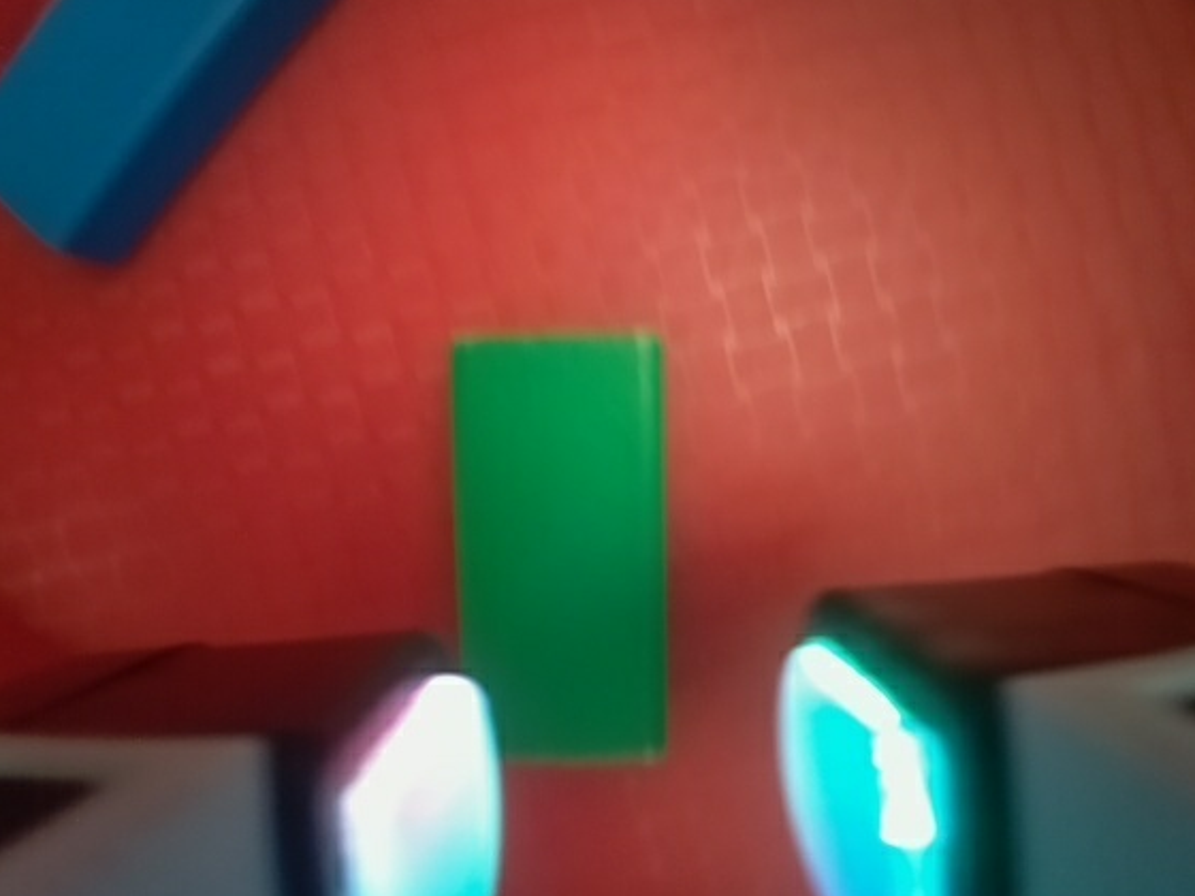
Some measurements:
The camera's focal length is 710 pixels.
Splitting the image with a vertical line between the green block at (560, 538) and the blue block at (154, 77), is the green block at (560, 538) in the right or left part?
Right
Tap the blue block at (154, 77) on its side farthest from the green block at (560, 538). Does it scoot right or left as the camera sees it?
Right
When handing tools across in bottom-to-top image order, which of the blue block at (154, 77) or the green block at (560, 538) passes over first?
The green block
